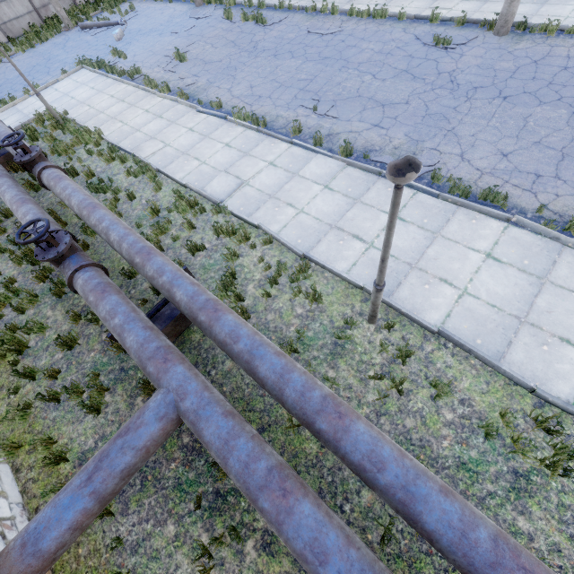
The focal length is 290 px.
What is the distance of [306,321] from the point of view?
220 inches

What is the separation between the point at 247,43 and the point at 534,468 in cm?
1758

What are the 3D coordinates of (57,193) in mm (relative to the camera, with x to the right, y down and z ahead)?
(-5792, -2369, 7254)

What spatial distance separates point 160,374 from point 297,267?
321 cm

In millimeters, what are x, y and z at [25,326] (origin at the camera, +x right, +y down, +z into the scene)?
(-5594, 835, 6141)

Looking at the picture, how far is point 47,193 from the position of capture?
9.55 meters

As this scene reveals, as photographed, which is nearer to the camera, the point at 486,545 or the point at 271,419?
the point at 486,545

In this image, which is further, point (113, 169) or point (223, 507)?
point (113, 169)

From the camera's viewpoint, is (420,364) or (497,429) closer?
(497,429)

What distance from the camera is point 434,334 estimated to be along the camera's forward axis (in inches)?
198

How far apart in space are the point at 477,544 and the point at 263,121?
1051cm

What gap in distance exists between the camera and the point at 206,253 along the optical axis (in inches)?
274

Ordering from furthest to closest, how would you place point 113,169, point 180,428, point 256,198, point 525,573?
point 113,169, point 256,198, point 180,428, point 525,573

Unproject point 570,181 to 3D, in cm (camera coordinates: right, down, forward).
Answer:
(620, -230, 627)

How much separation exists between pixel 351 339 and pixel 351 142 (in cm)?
601

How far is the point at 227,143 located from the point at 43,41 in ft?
70.4

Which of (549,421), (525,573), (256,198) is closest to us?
(525,573)

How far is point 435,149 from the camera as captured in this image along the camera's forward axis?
296 inches

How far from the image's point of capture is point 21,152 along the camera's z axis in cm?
804

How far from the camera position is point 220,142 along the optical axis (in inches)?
371

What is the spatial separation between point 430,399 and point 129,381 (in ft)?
17.8

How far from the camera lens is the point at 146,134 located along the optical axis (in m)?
10.5

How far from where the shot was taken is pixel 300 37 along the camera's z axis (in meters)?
12.8
